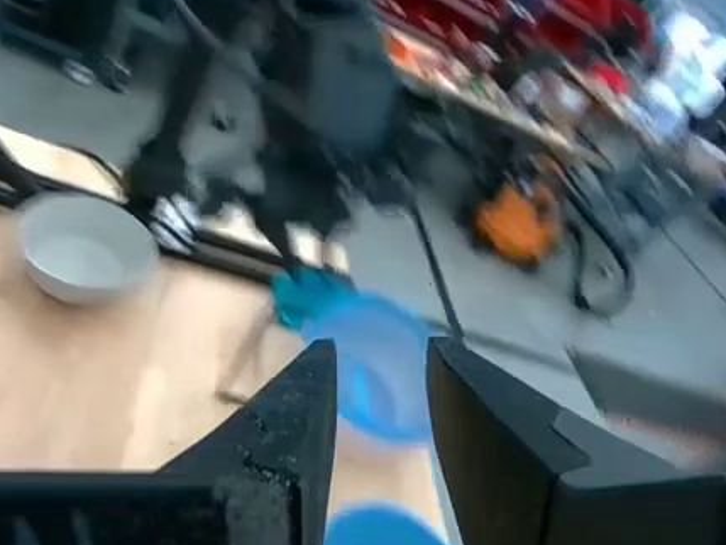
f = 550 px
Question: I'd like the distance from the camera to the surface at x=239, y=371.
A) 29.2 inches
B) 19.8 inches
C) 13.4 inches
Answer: A) 29.2 inches

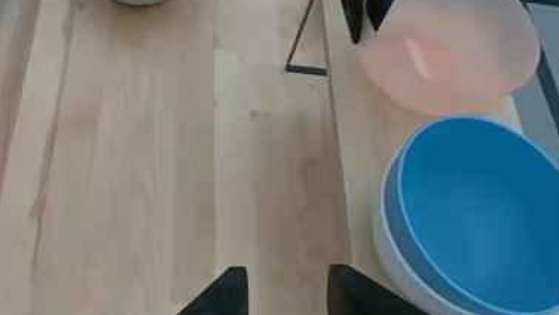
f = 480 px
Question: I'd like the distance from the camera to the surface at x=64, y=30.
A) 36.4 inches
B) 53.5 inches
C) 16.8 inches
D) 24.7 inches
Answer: D) 24.7 inches

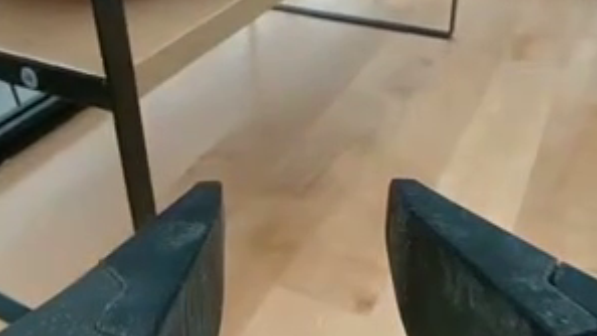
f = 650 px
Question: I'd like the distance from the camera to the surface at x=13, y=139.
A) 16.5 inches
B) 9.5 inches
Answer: A) 16.5 inches

